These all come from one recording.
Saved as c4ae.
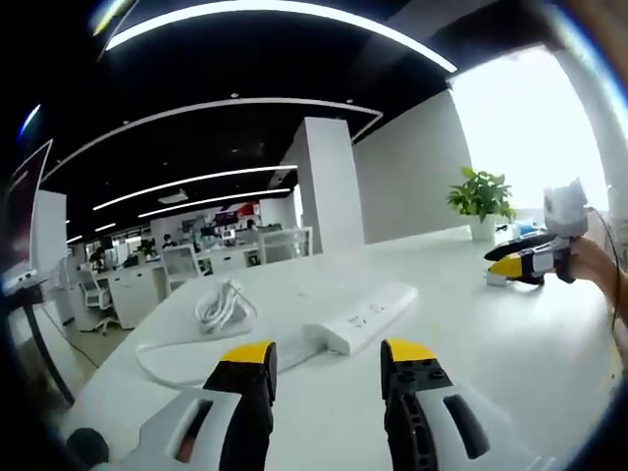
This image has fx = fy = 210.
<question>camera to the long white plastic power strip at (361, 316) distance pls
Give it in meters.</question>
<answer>Looks like 0.27m.</answer>
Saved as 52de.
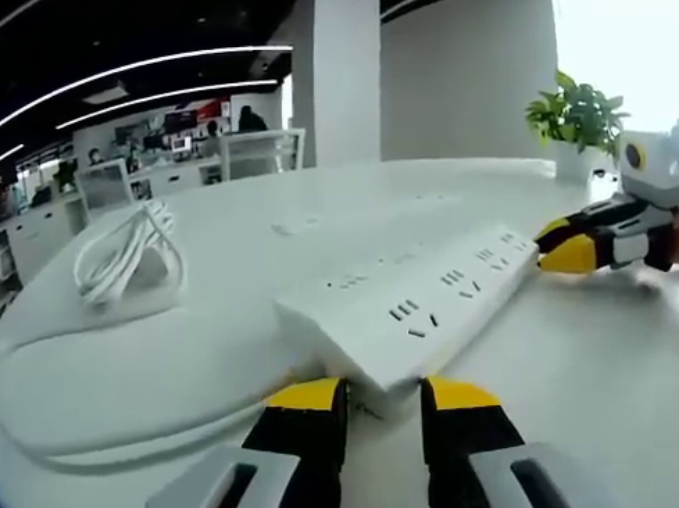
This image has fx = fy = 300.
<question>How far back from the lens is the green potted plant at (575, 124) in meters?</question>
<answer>0.58m or so.</answer>
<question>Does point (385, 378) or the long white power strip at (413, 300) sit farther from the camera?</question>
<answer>My answer is the long white power strip at (413, 300).</answer>
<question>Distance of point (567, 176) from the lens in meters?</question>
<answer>Point (567, 176) sits about 0.68m away.</answer>
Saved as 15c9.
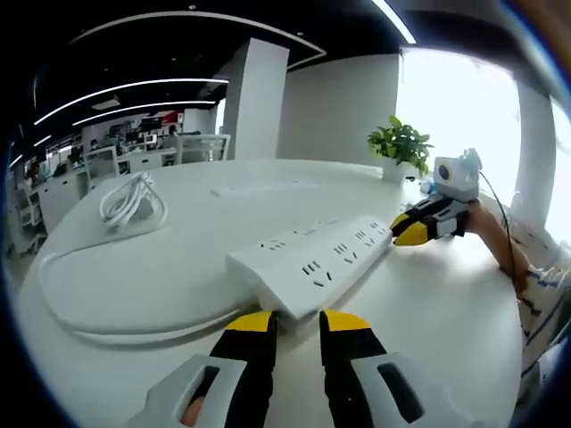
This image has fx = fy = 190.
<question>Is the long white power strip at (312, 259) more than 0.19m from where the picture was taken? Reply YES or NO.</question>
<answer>NO</answer>
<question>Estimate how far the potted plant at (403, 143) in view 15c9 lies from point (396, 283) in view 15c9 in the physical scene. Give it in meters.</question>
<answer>approx 0.86m</answer>
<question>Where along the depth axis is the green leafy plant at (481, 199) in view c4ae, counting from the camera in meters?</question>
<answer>Looks like 0.72m.</answer>
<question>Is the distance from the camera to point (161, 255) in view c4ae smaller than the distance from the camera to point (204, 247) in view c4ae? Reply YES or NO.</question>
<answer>YES</answer>
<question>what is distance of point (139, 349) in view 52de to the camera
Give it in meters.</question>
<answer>It's about 0.16m away.</answer>
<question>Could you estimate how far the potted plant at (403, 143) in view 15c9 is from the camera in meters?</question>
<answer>0.76m, roughly.</answer>
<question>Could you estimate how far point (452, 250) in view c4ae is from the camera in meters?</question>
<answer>0.70m, roughly.</answer>
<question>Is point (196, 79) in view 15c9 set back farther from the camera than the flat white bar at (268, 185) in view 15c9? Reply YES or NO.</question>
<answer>YES</answer>
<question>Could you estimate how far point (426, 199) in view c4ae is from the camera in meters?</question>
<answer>Estimated at 2.62m.</answer>
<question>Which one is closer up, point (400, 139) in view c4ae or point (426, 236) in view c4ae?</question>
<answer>The nearer one is point (426, 236) in view c4ae.</answer>
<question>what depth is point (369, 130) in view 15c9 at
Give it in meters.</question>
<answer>I'd estimate 2.26m.</answer>
